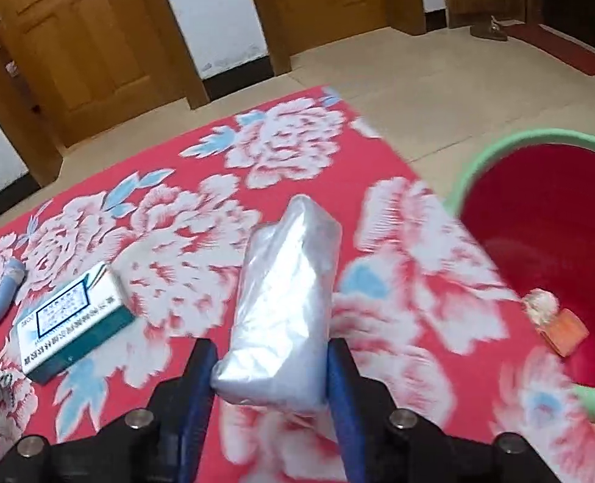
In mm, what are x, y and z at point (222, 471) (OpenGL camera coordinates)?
(-34, -108, -150)

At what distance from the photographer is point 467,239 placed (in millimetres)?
212

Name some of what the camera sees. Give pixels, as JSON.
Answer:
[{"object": "clear plastic-wrapped pack", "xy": [284, 306]}]

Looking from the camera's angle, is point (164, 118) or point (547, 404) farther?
point (164, 118)

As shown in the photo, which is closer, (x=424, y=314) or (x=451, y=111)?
(x=424, y=314)

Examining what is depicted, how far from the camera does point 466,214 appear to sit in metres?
0.278

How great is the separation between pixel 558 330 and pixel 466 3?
2.290 meters

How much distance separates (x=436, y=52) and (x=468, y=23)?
2.028 ft

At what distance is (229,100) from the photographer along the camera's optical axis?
1689mm

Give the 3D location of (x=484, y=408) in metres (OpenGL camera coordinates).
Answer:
(0.088, -0.076, -0.146)

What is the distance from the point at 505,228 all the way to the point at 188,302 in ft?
0.995

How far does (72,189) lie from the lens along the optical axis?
0.364m

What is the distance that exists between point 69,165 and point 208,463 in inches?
78.30

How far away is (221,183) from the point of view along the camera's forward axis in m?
0.299

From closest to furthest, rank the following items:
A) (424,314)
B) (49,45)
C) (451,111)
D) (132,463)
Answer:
(132,463) → (424,314) → (451,111) → (49,45)

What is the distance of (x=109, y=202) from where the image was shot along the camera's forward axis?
0.323 m

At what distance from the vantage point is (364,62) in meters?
1.709

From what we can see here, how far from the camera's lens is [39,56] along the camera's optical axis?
1.434 m
